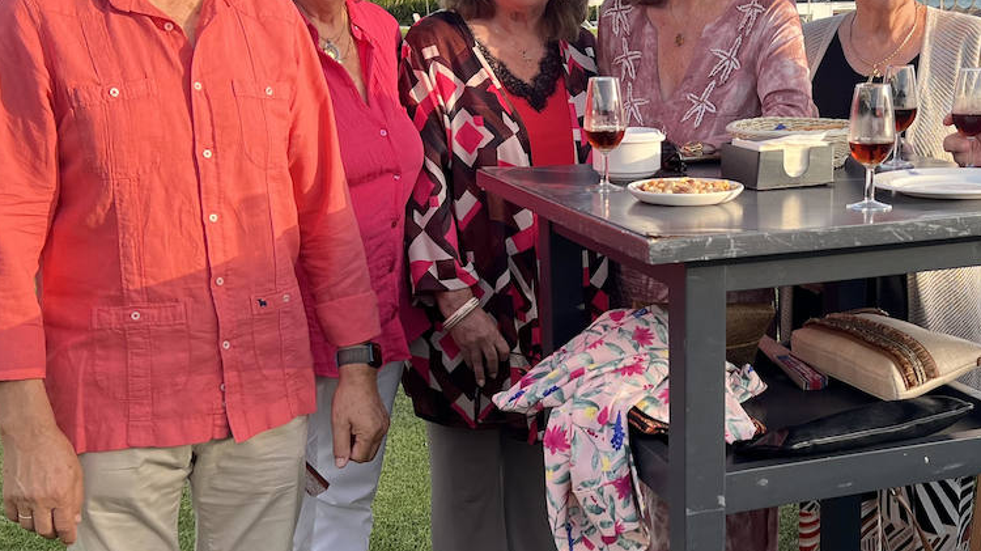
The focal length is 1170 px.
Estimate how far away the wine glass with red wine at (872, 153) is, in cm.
198.1
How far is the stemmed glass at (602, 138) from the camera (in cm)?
215.0
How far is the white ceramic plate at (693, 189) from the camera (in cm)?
199.7
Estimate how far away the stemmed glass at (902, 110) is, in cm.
209.0
